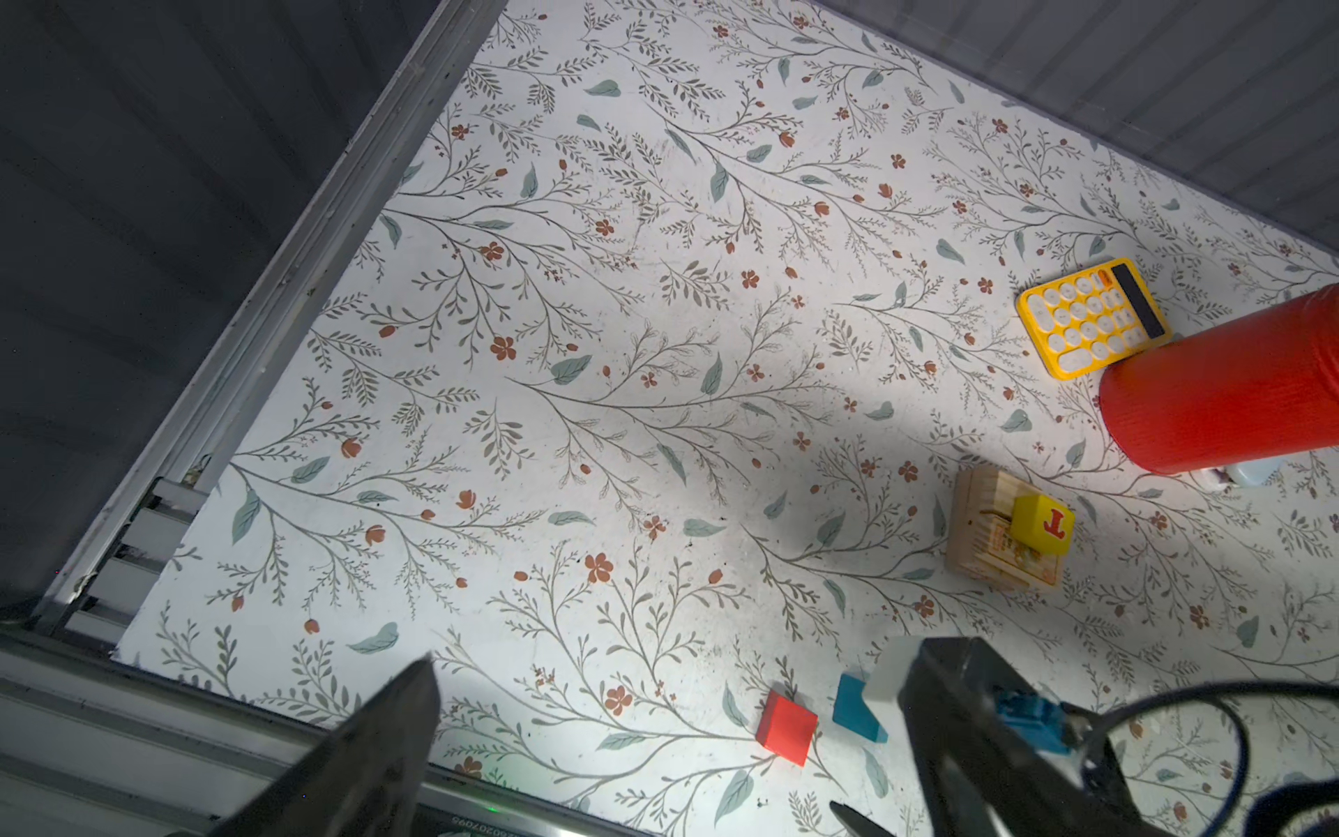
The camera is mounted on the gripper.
Horizontally in the photo, is the path from the yellow calculator at (1090,315) to the red cube at (788,725) to the right or to the left? left
The red cube at (788,725) is fixed in place. Closer to the camera or farther from it: which way does the yellow calculator at (1090,315) have to go to reach it? closer
Is the red cube at (788,725) narrower than 3 in or not? (Y/N) Y
Would moving the yellow lettered cube at (1043,521) left or right bring it to the horizontal centre of the image? left
Which is it in the photo: is the red cube at (788,725) to the left or to the right of the red pencil cup at (1224,390)? left
